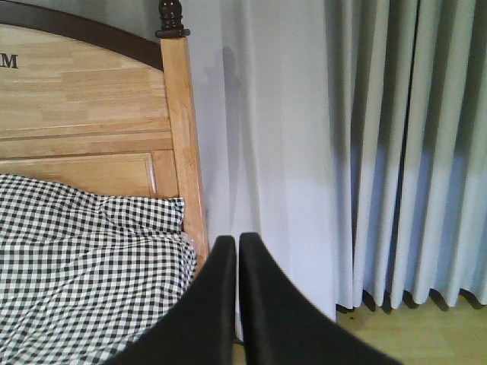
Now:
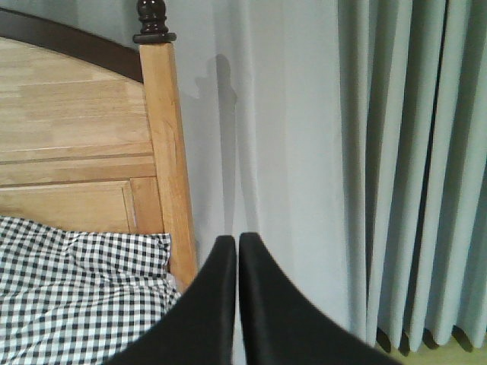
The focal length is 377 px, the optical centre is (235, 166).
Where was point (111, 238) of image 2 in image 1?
[135, 200]
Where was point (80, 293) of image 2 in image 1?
[113, 240]
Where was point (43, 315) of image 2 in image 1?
[85, 254]
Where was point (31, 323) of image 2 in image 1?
[76, 260]
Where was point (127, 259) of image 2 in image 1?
[149, 217]
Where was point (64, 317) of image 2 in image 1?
[102, 255]
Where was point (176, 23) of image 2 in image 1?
[189, 21]
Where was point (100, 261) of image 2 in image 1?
[126, 218]
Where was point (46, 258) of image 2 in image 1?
[84, 214]
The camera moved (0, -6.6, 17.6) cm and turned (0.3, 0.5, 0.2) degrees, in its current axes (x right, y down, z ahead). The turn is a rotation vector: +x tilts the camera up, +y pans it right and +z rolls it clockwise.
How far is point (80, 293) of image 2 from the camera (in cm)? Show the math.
Match in image 1: (113, 240)
Lens distortion: small
Without the rotation = (113, 240) rotated by (-0.3, -0.5, -0.2) degrees = (109, 243)
Parallax in y = 243 - 293 = -50 px
Pixels from centre = 243 - 166 = 77 px
Depth = (focal length × move down - pixels from centre × move ahead) / parallax = (377 × (-6.6) - 77 × 17.6) / (-50) = (-2488.2 - 1355.2) / (-50) = -3843.4 / (-50) = 76.9 cm
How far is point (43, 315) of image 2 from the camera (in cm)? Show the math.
Match in image 1: (85, 254)
Lens distortion: small
Without the rotation = (85, 254) rotated by (-0.3, -0.5, -0.2) degrees = (81, 257)
Parallax in y = 257 - 315 = -58 px
Pixels from centre = 257 - 166 = 91 px
Depth = (focal length × move down - pixels from centre × move ahead) / parallax = (377 × (-6.6) - 91 × 17.6) / (-58) = (-2488.2 - 1601.6) / (-58) = -4089.8 / (-58) = 70.5 cm
